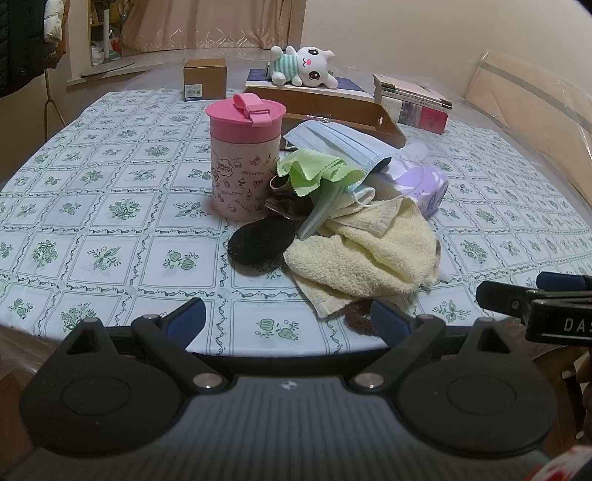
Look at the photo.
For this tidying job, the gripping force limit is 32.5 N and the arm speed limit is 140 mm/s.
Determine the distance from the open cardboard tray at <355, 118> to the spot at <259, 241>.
I get 49.2 cm.
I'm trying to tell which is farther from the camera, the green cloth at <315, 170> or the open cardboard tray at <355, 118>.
That's the open cardboard tray.
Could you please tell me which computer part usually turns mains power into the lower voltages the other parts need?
The power supply unit
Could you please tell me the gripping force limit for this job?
32.5 N
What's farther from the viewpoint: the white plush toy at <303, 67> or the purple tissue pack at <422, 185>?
The white plush toy is the farther one.
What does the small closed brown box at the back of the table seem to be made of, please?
Cardboard
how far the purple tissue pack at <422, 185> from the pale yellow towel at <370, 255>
About 13.7 cm, straight-line.
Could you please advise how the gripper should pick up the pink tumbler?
Grip it around the sides of its body and keep it upright in case it holds liquid.
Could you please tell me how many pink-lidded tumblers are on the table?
Just one
